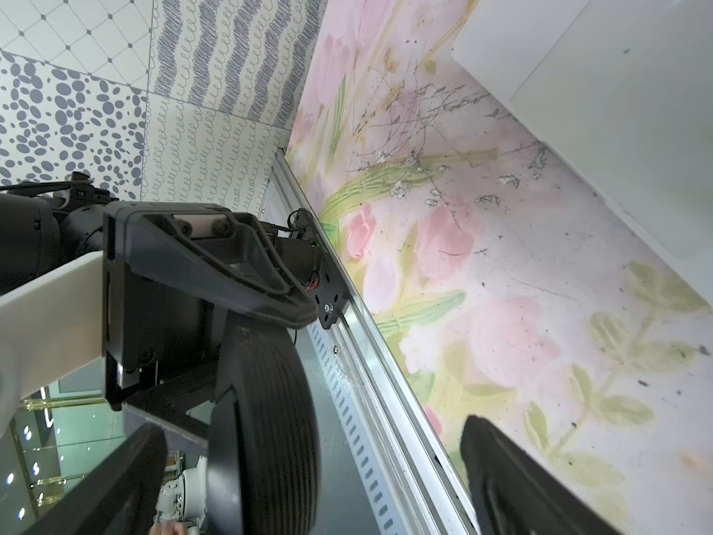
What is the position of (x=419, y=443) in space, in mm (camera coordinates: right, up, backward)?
(55, -149, -314)

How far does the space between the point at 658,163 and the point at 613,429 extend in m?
0.13

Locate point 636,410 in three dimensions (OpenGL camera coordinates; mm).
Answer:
(143, -69, -195)

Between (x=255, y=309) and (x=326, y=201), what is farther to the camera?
(x=326, y=201)

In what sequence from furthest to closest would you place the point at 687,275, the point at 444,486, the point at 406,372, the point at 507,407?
the point at 406,372 > the point at 444,486 > the point at 507,407 > the point at 687,275

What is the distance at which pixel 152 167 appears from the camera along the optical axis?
58.4 centimetres

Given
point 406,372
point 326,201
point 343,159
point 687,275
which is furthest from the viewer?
point 326,201

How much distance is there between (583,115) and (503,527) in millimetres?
212

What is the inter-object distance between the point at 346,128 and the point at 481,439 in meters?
0.42

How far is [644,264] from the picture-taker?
193 millimetres

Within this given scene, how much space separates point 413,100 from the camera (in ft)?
1.11

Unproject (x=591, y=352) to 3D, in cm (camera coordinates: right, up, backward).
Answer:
(13.3, -4.5, -21.2)

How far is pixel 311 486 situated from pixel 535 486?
0.05m

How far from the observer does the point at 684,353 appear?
18.1 cm

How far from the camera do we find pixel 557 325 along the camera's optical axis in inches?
8.89

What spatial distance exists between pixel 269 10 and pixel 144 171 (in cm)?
36.4

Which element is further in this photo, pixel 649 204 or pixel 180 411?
pixel 649 204

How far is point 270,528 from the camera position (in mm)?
83

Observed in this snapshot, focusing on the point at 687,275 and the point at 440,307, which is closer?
the point at 687,275

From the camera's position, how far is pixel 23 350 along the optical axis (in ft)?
0.35

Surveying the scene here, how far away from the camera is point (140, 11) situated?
0.44m

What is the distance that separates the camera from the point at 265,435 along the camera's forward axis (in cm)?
8.6

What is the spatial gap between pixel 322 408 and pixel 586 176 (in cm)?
38.5
